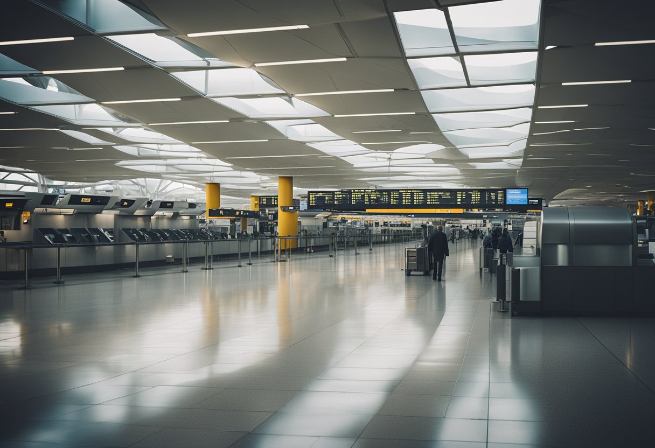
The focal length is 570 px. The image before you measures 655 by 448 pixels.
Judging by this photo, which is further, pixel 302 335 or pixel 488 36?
pixel 488 36

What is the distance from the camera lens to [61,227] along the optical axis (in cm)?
2025

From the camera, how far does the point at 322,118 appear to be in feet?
56.8

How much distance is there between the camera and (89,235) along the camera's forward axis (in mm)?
21375

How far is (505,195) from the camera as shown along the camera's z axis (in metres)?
34.4

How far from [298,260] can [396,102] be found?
13775mm

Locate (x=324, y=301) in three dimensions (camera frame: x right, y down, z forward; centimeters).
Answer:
(-6, 155, 1145)

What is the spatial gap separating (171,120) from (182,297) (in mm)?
7491

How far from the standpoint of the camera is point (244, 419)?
4.10m

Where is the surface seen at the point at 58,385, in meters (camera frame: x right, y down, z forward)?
(-2.36, 1.42, 5.04)

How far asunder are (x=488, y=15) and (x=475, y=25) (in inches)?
10.7

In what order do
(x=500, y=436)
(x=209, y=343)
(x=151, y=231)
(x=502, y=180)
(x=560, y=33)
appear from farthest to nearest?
1. (x=502, y=180)
2. (x=151, y=231)
3. (x=560, y=33)
4. (x=209, y=343)
5. (x=500, y=436)

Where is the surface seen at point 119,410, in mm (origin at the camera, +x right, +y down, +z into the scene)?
(-1565, 1399, 4316)

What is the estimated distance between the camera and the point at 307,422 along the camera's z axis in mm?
4008

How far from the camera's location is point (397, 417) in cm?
410

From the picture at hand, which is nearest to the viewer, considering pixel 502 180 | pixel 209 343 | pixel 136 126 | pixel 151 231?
pixel 209 343

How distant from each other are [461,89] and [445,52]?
5.21 m

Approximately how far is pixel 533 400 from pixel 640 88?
1103 centimetres

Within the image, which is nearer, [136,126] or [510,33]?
[510,33]

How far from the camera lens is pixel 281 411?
4.28m

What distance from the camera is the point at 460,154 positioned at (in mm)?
25625

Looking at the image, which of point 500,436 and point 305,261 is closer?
point 500,436

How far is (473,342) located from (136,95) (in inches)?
433
